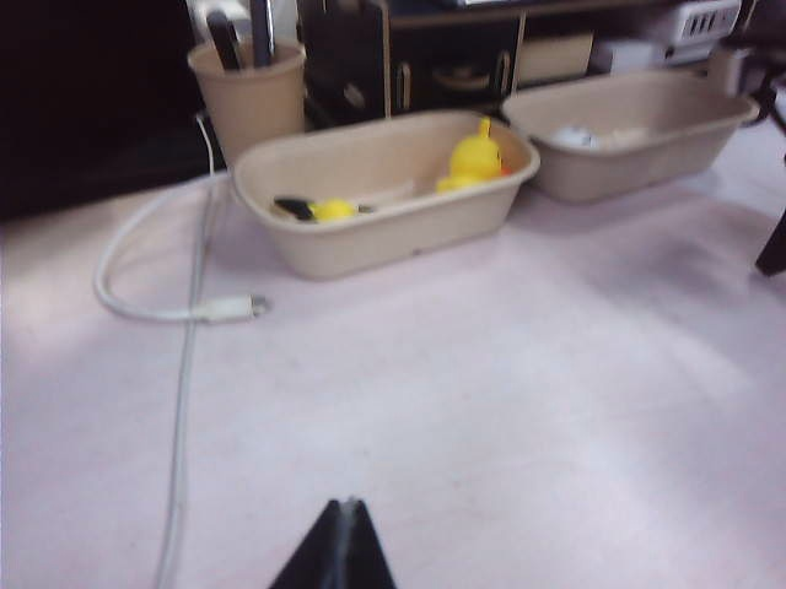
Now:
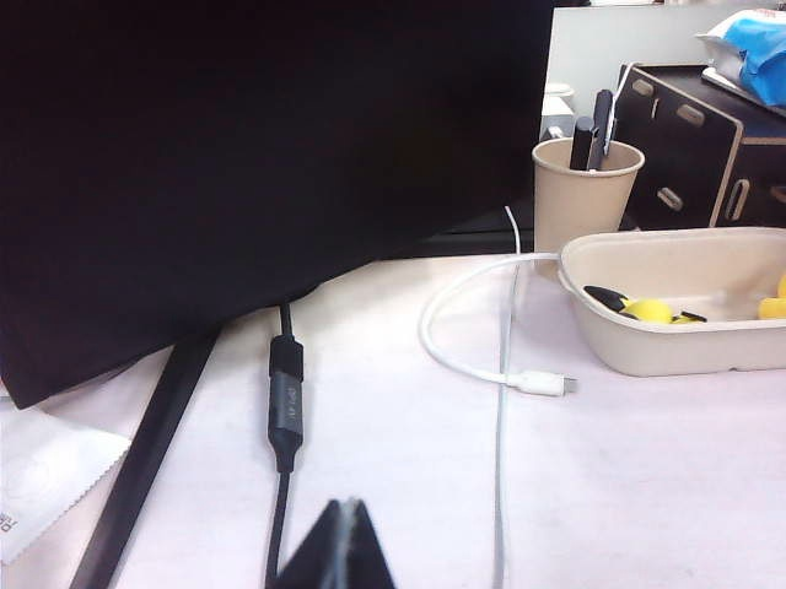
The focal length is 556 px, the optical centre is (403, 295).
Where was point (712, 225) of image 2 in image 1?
[388, 116]
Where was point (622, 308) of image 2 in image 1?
[309, 215]
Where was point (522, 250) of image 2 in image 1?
[216, 171]
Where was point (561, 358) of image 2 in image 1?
[256, 278]
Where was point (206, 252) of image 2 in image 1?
out of view
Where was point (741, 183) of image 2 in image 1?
[402, 70]
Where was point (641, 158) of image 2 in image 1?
[303, 54]
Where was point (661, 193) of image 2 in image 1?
[345, 90]
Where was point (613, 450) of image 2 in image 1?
[302, 358]
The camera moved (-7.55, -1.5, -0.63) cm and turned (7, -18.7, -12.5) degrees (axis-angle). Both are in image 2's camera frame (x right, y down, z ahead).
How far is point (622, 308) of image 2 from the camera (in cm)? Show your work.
In image 1: (309, 215)
Lens distortion: small
Without the rotation = (309, 215) rotated by (-7, 18.7, 12.5) degrees = (503, 285)
Shift in x = 503 - 622 = -119 px
Pixels from centre = 503 - 403 = 100 px
Depth = (focal length × move right - pixels from centre × move ahead) / shift = (556 × (-7.55) - 100 × (-0.63)) / (-119) = (-4197.8 - (-63)) / (-119) = -4134.8 / (-119) = 34.7 cm
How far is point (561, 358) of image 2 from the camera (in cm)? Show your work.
In image 1: (256, 278)
Lens distortion: small
Without the rotation = (256, 278) rotated by (-7, 18.7, 12.5) degrees = (439, 335)
Shift in x = 439 - 561 = -122 px
Pixels from centre = 439 - 403 = 36 px
Depth = (focal length × move right - pixels from centre × move ahead) / shift = (556 × (-7.55) - 36 × (-0.63)) / (-122) = (-4197.8 - (-22.68)) / (-122) = -4175.12 / (-122) = 34.2 cm
